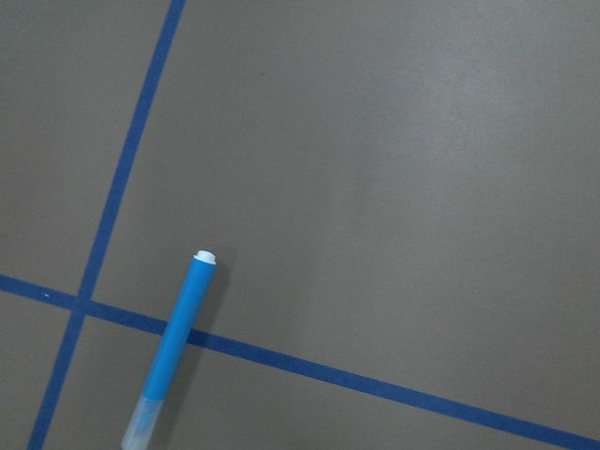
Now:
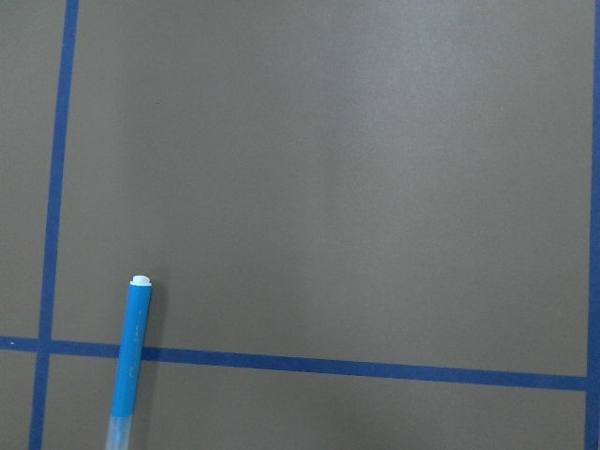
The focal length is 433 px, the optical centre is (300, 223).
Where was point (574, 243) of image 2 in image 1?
out of view
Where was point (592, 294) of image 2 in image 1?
out of view
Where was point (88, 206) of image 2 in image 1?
[163, 168]
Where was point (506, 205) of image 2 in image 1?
out of view
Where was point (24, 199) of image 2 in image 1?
[96, 145]
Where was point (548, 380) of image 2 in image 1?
out of view
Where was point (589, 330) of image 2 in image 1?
out of view
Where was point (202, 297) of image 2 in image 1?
[264, 288]
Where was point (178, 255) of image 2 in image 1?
[248, 239]
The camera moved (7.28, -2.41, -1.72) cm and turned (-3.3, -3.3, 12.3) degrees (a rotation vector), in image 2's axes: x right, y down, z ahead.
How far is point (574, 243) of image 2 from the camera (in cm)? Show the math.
In image 1: out of view, so can't triangulate
Depth by eye: about 30.5 cm
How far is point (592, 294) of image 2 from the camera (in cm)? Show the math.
In image 1: out of view, so can't triangulate
Depth by eye: about 30.2 cm
